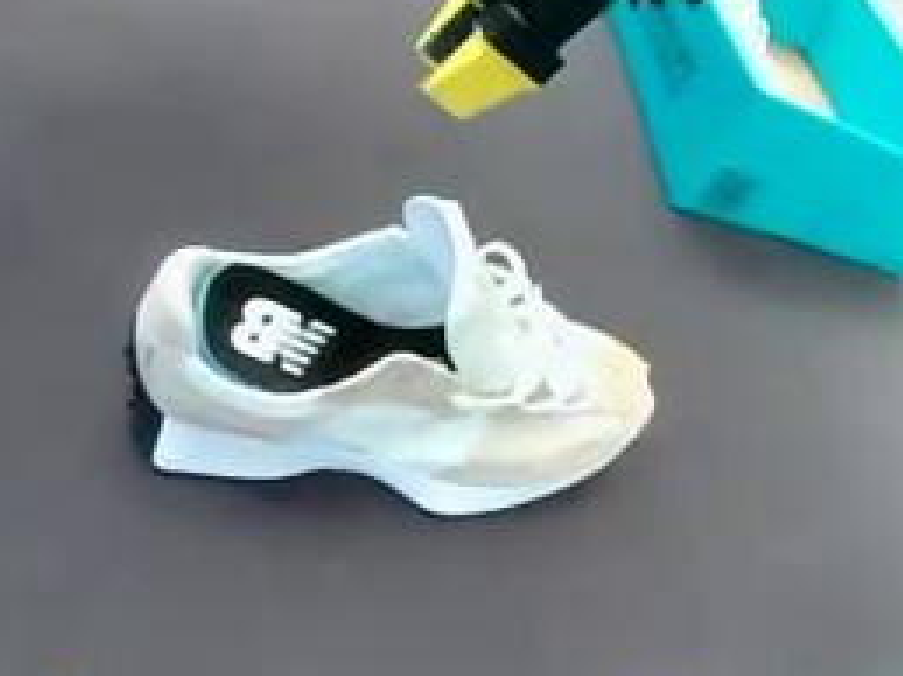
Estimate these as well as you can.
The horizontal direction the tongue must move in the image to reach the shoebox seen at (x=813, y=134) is right.
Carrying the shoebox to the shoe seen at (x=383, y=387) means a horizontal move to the left in the frame.
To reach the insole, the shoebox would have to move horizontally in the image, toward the left.
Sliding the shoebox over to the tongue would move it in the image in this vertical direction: down.
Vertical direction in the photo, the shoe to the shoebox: up.
